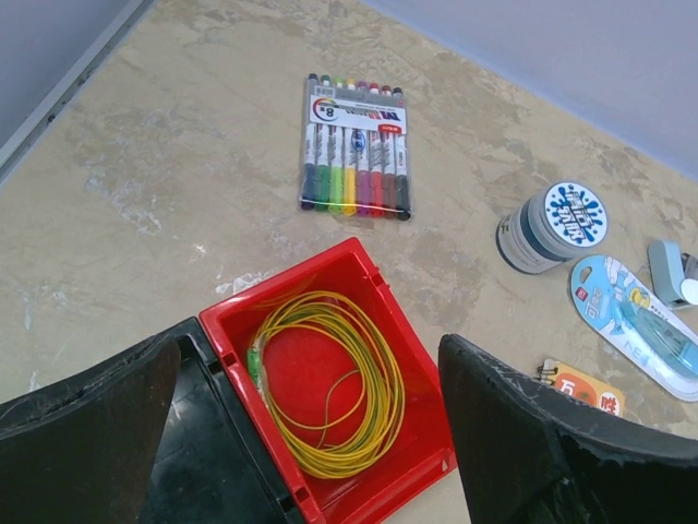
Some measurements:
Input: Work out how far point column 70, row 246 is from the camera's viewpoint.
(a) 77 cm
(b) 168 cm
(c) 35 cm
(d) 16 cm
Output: (c) 35 cm
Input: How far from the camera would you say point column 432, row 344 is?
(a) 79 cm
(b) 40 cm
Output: (b) 40 cm
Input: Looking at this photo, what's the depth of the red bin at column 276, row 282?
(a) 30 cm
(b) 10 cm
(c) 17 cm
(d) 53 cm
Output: (a) 30 cm
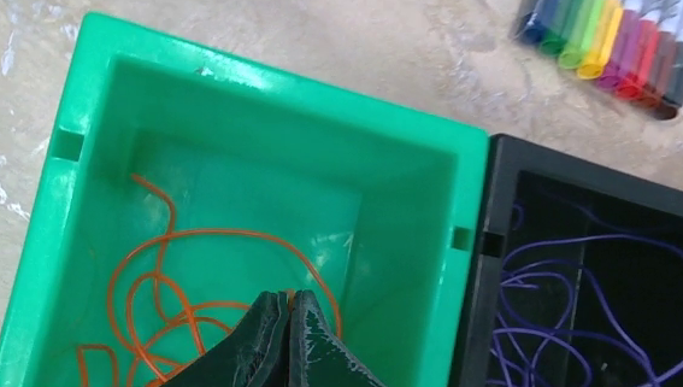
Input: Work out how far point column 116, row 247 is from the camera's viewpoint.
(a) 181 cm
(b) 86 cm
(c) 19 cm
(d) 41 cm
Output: (c) 19 cm
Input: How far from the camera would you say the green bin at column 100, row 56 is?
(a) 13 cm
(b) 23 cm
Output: (a) 13 cm
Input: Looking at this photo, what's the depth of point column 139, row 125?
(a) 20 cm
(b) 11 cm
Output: (a) 20 cm
